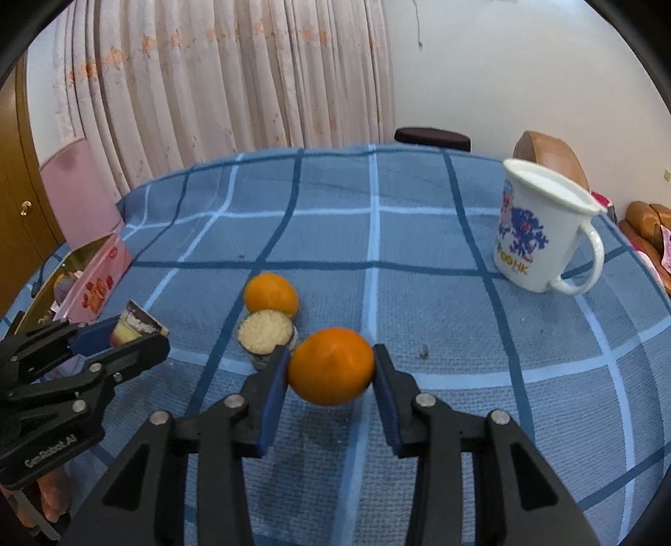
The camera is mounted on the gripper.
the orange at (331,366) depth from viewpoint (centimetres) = 10
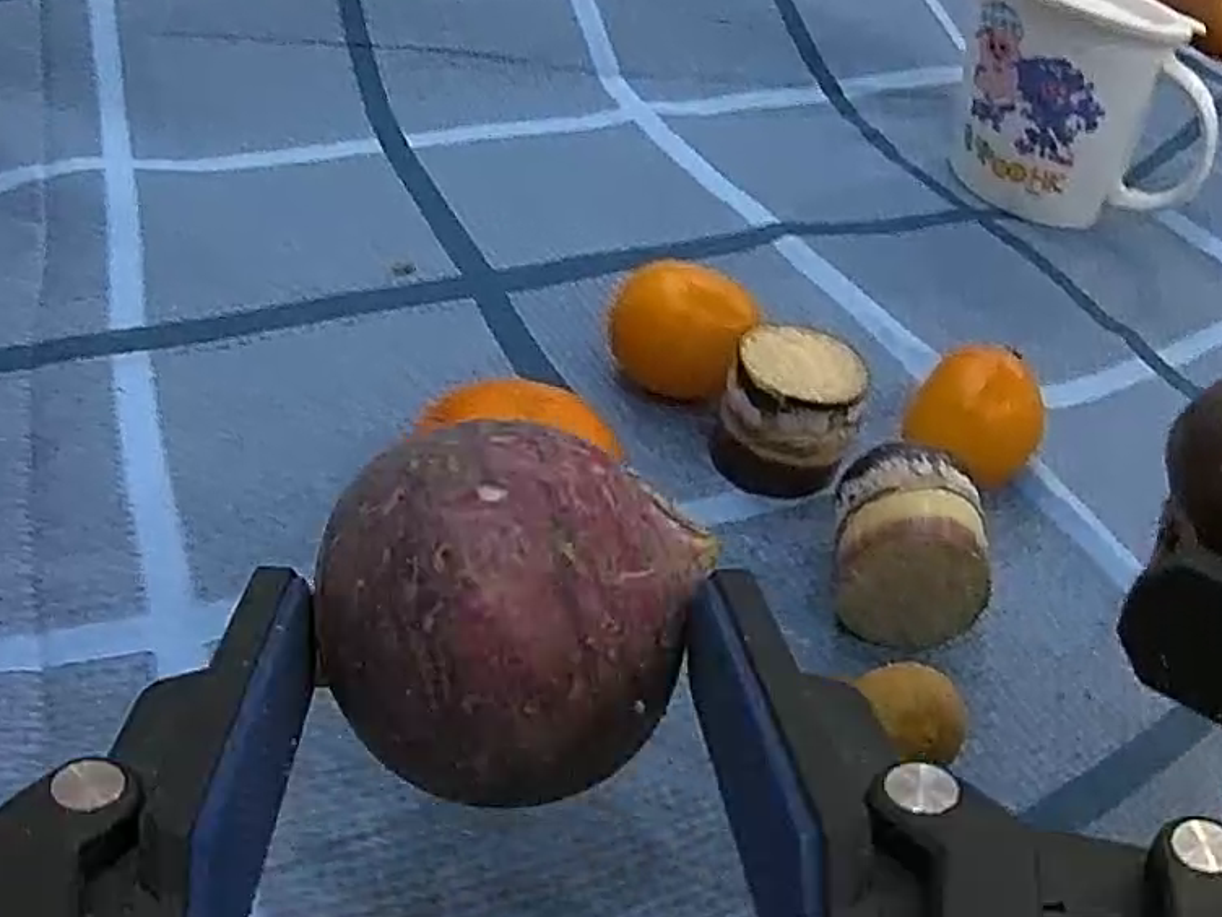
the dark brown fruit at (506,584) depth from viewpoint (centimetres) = 11
